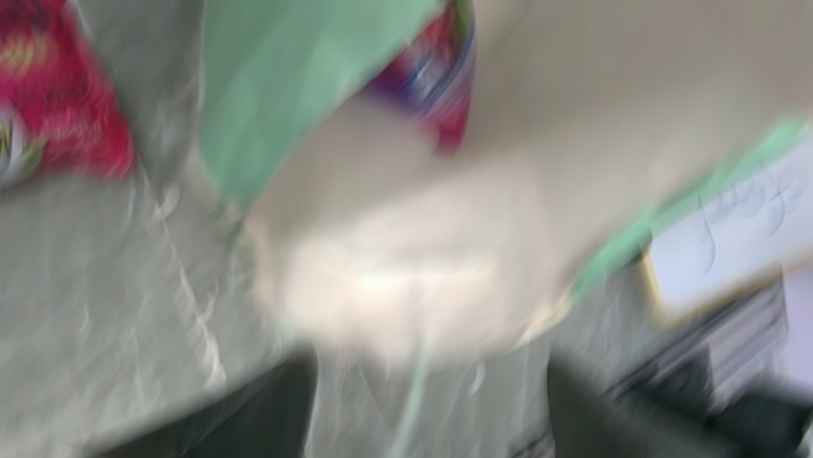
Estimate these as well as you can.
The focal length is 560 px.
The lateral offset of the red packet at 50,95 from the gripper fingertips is 0.180 meters to the left.
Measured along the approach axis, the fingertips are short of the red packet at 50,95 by 0.143 meters.
